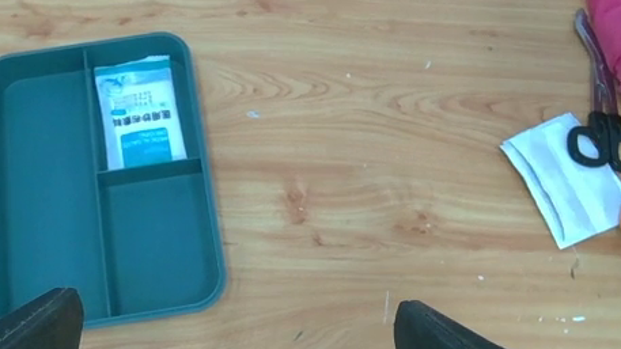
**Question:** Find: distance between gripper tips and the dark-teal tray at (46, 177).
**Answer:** 32.5 centimeters

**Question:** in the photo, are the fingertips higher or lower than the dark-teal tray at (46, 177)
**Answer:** lower

